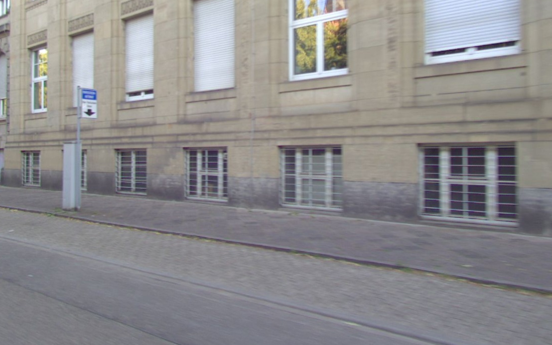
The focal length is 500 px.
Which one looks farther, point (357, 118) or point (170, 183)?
point (170, 183)

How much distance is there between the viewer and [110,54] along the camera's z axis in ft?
51.9

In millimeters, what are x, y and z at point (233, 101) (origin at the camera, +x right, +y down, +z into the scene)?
(-1108, -1794, 12818)

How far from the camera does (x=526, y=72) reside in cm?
882

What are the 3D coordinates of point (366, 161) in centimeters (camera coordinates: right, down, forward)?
(180, -22, 1035)

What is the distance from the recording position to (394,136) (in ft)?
32.9

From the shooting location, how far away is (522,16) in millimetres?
8883

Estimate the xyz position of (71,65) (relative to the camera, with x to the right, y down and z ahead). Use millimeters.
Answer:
(-7601, -3837, 17800)

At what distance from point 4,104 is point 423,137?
20.2 meters

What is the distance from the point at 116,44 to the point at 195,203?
6138mm

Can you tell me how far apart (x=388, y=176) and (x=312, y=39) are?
17.8ft

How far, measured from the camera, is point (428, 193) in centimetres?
980

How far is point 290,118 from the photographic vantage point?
11574mm

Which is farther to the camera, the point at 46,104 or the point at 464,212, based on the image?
the point at 46,104

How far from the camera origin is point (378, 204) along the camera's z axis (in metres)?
10.2

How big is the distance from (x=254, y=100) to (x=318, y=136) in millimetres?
2079

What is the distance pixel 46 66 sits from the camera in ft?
68.9

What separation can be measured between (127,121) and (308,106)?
678 cm

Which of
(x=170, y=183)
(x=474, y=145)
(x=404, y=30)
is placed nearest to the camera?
(x=474, y=145)

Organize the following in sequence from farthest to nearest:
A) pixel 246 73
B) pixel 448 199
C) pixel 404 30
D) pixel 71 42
pixel 71 42, pixel 246 73, pixel 448 199, pixel 404 30

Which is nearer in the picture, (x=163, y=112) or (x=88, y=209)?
(x=88, y=209)

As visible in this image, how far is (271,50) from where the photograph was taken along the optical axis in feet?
39.0

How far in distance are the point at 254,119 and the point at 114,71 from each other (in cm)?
629
